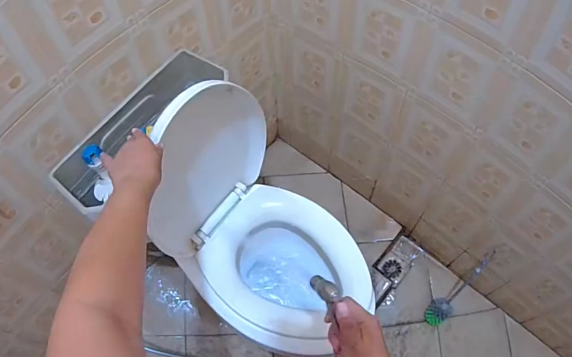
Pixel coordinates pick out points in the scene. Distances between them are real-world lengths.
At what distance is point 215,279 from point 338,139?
65.5 cm

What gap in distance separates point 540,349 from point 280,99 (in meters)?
1.418

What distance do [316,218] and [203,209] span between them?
0.926ft

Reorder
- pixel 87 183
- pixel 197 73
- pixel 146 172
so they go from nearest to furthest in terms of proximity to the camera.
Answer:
1. pixel 146 172
2. pixel 87 183
3. pixel 197 73

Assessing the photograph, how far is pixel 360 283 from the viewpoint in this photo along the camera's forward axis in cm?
92.0

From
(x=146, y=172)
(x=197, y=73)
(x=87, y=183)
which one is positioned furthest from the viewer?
(x=197, y=73)

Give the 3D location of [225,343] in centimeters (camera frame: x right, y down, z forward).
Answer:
(-20.2, 55.8, 123.1)

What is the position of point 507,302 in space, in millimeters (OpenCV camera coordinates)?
(839, 444, 1245)

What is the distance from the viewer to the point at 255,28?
106.3cm

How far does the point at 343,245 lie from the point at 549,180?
548 millimetres

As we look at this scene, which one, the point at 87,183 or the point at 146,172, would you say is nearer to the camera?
the point at 146,172

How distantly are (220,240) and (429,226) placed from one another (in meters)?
0.770

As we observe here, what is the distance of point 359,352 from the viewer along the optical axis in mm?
434

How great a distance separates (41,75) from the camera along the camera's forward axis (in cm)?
61.5

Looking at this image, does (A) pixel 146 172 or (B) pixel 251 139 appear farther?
(B) pixel 251 139

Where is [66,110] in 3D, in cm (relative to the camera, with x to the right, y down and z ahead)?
(-44.7, -14.9, 70.5)

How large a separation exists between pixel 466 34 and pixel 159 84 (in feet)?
2.270

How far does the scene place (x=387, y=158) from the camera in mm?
1225

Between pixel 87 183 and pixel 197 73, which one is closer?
pixel 87 183

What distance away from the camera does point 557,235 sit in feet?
2.902

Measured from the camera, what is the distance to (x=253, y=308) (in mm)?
918

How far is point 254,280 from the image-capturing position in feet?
3.764

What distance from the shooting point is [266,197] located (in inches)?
39.62
